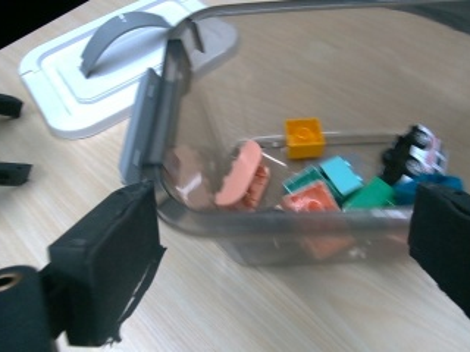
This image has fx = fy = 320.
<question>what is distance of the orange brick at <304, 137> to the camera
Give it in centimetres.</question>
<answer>29.1 cm.</answer>
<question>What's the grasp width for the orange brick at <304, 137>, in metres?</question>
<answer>0.034 m.</answer>
